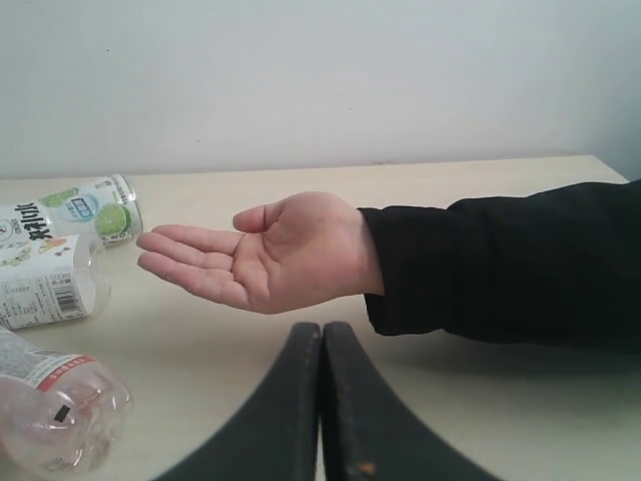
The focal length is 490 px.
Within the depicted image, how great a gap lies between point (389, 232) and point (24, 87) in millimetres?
547

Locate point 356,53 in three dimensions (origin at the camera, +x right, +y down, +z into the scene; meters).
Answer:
(0.047, -0.213, 0.628)

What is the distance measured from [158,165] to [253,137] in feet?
0.46

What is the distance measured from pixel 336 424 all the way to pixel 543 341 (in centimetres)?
25.5

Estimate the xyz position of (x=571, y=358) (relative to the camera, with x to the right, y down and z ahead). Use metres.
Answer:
(0.193, 0.104, 0.381)

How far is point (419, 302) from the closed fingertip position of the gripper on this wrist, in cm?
17.6

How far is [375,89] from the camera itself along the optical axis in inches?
25.84

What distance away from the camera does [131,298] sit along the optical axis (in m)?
0.45

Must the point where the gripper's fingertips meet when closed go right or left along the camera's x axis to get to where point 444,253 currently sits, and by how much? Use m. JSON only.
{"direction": "right", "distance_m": 0.070}

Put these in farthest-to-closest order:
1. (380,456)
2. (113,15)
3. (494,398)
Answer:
(113,15) → (494,398) → (380,456)

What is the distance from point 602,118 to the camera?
2.339 ft

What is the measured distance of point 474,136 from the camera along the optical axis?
71.0 cm

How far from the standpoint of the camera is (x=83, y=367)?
1.007 ft

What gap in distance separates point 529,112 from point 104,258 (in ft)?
1.90

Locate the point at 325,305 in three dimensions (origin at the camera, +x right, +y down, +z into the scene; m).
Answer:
(0.005, 0.074, 0.437)

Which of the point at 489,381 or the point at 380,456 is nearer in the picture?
the point at 380,456

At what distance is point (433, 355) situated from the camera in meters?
0.39

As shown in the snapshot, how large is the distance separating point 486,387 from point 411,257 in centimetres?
14.2

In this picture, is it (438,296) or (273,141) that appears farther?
(273,141)

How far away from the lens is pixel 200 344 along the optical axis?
0.40 meters

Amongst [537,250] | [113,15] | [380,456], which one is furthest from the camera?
[113,15]

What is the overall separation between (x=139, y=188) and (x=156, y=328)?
278mm

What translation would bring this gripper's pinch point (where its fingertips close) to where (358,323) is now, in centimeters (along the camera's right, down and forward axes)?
(3.1, 5.2, 29.6)

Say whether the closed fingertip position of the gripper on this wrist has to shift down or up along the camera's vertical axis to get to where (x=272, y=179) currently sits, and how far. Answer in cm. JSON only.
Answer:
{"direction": "up", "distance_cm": 9.0}

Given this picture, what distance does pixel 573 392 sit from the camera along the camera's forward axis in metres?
0.35

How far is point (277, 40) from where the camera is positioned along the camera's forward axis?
0.61 metres

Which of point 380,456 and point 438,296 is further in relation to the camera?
point 438,296
